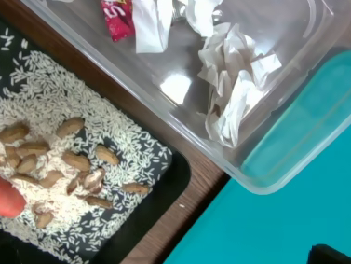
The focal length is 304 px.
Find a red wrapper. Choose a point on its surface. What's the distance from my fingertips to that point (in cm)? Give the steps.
Where the fingertips would meet: pixel (160, 255), depth ~ 9.5 cm
Red wrapper: pixel (116, 17), depth ~ 22.7 cm
Ahead = object depth - fingertip depth = 22.7 - 9.5 = 13.2 cm
Right of the fingertips ~ -3.4 cm
Down from the fingertips ~ -13.2 cm
Total distance = sqrt(ahead**2 + right**2 + down**2) = sqrt(13.2**2 + (-3.4)**2 + (-13.2)**2) = 19.0 cm
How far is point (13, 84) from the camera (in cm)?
26.3
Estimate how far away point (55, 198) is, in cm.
29.3
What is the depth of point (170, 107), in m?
0.282
